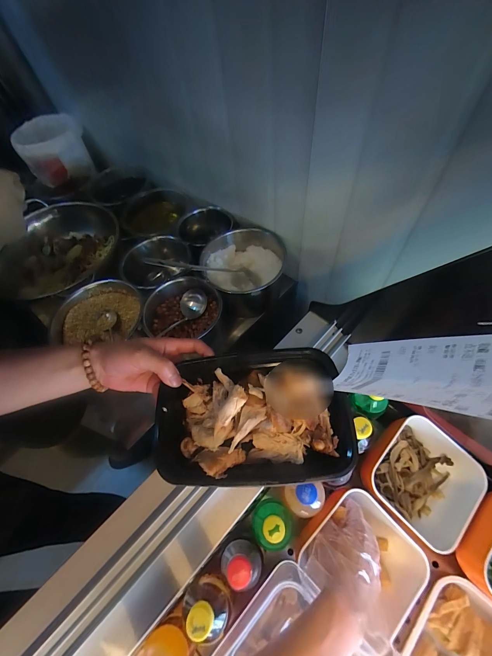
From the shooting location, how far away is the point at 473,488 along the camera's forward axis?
1.491 feet

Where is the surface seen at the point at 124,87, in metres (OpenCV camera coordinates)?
(-0.287, -0.570, 0.659)

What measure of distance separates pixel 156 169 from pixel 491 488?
101.6cm

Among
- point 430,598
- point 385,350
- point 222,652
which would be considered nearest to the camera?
point 385,350

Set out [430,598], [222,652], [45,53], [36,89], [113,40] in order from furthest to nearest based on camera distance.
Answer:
[36,89] > [45,53] > [113,40] > [430,598] > [222,652]

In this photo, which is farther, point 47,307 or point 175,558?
point 47,307

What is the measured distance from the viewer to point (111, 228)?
786mm

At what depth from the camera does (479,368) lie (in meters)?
0.139

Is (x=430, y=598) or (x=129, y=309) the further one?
(x=129, y=309)

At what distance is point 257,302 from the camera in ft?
2.133

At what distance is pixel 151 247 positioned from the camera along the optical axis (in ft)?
2.136

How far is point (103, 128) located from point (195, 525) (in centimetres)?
106.4

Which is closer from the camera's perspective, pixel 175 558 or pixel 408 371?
pixel 408 371

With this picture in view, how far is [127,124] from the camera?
2.368 ft

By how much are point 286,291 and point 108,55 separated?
0.662 m

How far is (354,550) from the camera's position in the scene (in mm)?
356

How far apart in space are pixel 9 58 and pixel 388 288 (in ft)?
4.328

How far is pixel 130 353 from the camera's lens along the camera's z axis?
331 millimetres

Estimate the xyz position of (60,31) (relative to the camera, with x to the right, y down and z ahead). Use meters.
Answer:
(-0.453, -0.724, 0.681)

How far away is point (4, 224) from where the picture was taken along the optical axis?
0.518m

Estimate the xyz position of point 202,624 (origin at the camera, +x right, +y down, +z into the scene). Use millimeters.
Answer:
(-51, 346, 325)

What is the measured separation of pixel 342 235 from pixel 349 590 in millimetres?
511

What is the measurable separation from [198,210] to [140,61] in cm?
29.2
